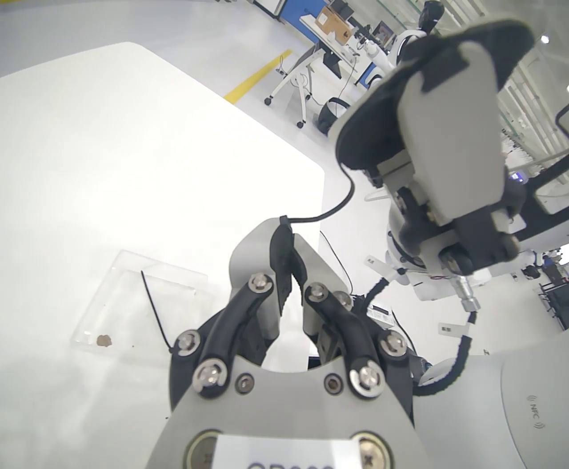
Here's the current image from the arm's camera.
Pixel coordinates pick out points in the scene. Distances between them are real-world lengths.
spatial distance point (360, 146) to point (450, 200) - 0.03 meters.
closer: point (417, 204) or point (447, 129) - Point (447, 129).
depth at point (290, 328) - 0.31 meters.
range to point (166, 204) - 0.31 meters.
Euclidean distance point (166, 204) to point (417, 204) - 0.33 meters.
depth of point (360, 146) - 0.06 meters.
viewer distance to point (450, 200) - 0.06 meters.
